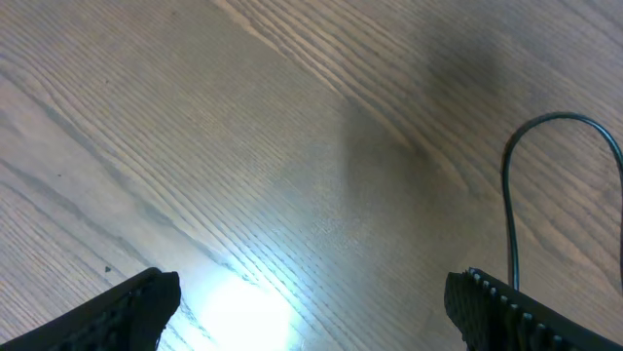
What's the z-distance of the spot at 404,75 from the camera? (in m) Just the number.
0.297
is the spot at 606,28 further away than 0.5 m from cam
Nope
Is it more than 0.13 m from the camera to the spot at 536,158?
Yep
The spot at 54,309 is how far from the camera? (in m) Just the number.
0.295
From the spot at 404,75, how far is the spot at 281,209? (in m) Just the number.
0.170
